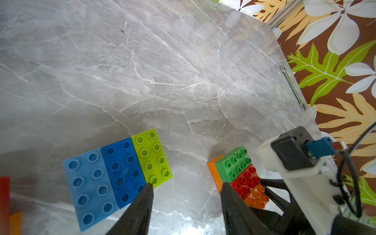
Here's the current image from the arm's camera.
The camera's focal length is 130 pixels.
### Which way is the blue-and-lime strip near (113, 175), left or right of the gripper jaws?
left

### Measured only along the gripper's pointing direction, how far away from the fingertips is the blue-and-lime strip near (113, 175)? Measure in millimeters. A rough figure will do.
36

